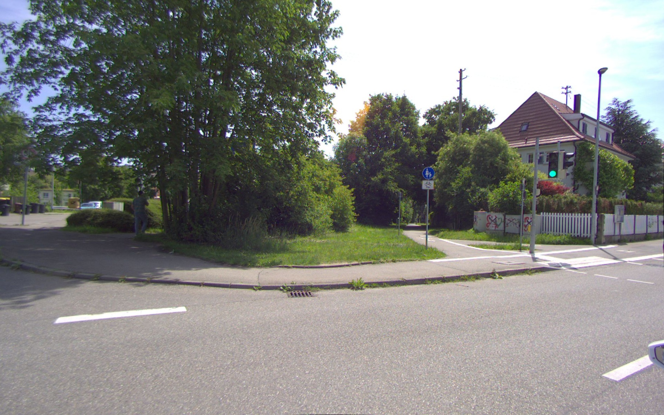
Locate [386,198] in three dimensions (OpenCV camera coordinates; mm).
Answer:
(6079, -1279, 40063)

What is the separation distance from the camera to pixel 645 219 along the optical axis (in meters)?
20.7

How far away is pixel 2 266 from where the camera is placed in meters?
7.04

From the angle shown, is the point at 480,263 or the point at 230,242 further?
the point at 230,242

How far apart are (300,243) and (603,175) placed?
2545 cm

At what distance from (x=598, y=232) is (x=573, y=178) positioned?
1406 cm

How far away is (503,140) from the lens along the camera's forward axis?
2714cm

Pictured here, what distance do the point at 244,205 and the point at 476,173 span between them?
2032cm

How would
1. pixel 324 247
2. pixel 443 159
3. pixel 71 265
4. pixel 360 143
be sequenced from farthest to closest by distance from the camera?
pixel 360 143
pixel 443 159
pixel 324 247
pixel 71 265

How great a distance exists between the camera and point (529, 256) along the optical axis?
11569 millimetres

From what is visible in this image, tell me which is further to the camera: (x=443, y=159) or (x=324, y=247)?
(x=443, y=159)

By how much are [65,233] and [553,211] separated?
2249 cm

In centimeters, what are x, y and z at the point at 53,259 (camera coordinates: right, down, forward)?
(-644, 110, 779)

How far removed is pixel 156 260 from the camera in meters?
8.68

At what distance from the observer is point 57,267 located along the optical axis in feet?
22.9

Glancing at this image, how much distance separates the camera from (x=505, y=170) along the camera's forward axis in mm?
26670

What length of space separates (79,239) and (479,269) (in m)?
12.4

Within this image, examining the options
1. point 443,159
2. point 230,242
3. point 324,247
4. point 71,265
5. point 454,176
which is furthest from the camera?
point 443,159

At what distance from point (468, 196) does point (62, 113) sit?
23.4 m

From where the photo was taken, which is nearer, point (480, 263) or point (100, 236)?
point (480, 263)

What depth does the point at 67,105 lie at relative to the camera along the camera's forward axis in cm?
968

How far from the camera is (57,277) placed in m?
6.47

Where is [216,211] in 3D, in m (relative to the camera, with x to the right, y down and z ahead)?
(-4.37, 0.07, 12.58)
